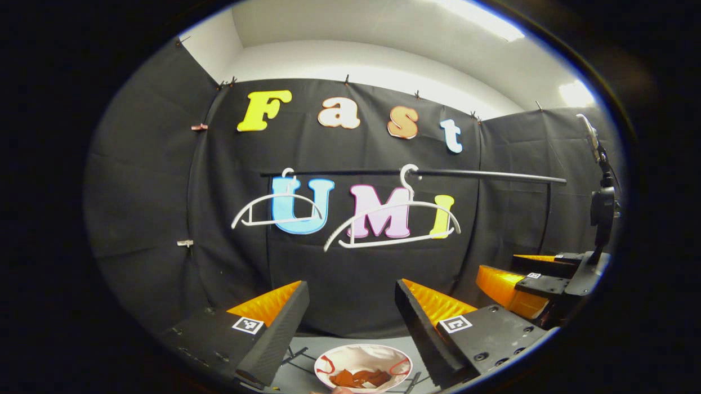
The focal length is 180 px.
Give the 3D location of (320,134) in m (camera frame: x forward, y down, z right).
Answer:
(0.917, -0.385, -0.165)

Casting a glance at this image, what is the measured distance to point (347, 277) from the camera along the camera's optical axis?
0.86 metres

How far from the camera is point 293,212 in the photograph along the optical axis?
855mm

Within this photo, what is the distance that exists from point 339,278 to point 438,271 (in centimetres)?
62.8

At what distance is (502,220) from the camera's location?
2.827 feet

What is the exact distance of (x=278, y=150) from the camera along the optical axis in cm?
86.8

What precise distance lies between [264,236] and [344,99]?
1002mm

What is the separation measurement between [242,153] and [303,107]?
45.4 centimetres

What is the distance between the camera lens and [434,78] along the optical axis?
4.163ft

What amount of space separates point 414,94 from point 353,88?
18.46 inches

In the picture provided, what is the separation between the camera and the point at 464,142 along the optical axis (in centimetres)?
104.9

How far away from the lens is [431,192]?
3.209ft

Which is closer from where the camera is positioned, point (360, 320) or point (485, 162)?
point (360, 320)

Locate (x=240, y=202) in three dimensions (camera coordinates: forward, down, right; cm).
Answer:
(81.8, 3.2, -57.5)

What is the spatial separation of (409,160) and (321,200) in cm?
56.1

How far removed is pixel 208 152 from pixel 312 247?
0.86 metres

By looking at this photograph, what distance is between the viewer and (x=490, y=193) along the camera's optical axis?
3.187ft

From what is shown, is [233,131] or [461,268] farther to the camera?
[461,268]

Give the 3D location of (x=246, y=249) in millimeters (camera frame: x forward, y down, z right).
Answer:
(814, 317, -561)

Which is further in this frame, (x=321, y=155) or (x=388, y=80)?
(x=388, y=80)

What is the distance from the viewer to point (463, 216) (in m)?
1.02
